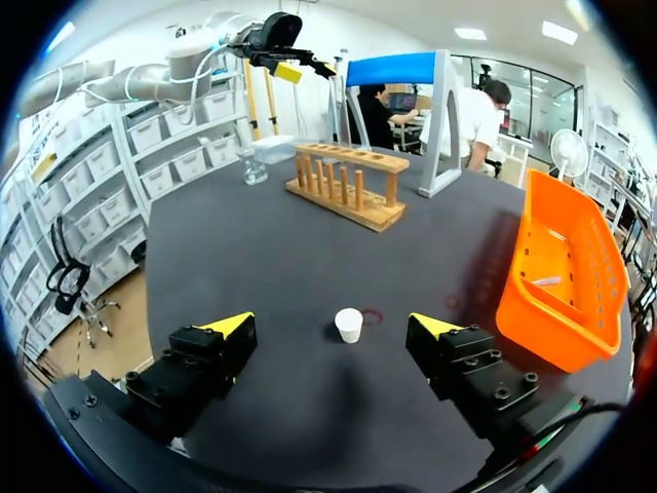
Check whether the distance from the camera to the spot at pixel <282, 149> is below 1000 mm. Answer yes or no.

Yes

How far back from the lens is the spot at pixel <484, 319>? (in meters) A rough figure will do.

Around 0.16 m

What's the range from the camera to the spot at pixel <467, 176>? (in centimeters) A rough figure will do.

Around 42 cm

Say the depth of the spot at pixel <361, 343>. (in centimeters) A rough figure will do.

Around 17 cm

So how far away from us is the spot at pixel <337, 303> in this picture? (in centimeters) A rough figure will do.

Around 20 cm

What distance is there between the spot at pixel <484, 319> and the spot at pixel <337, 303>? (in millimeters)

Around 148 mm

